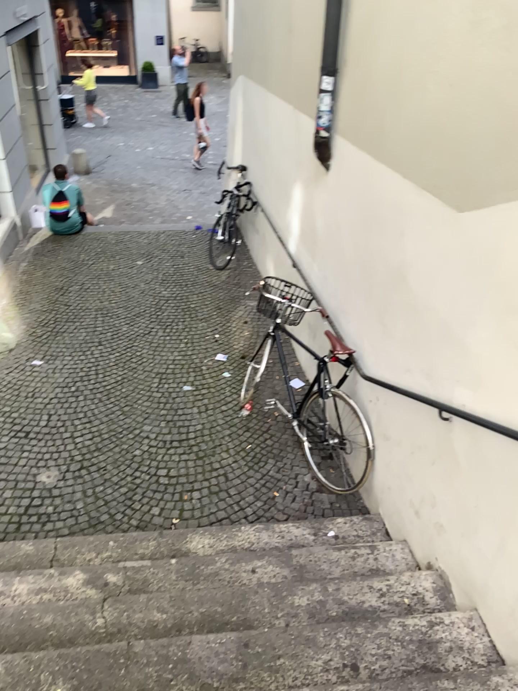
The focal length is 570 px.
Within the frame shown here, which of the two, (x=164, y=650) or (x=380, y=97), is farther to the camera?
(x=380, y=97)

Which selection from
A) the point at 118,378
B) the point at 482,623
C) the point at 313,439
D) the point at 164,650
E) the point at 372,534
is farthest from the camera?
the point at 118,378

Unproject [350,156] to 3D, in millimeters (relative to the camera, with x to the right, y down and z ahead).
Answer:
(599, -1170, 3686)

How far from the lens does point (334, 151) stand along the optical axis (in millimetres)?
4020

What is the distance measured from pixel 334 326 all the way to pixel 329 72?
5.69 feet

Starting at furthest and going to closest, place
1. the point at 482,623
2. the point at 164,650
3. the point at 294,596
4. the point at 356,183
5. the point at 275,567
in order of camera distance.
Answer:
the point at 356,183
the point at 275,567
the point at 294,596
the point at 482,623
the point at 164,650

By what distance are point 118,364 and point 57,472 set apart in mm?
1343

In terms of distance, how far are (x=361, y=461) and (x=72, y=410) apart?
7.27 ft

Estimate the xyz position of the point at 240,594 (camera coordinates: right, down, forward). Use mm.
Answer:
(-80, 1148, 2566)

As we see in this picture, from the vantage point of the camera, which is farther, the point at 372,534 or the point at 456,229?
the point at 372,534

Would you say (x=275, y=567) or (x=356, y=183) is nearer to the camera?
(x=275, y=567)

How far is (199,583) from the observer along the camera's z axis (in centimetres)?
268

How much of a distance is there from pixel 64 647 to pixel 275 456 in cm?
208

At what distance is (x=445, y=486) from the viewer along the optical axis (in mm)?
2625

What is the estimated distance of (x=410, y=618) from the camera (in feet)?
7.77

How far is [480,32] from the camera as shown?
2.16 m

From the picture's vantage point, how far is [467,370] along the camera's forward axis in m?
2.41

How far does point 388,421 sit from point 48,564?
1968 millimetres

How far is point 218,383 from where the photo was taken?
4.75 meters

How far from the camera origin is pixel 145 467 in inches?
153

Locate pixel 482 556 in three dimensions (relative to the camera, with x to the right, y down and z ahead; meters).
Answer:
(0.91, 0.88, 2.32)

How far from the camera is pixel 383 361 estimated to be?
131 inches

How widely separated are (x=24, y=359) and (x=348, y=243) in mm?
2969
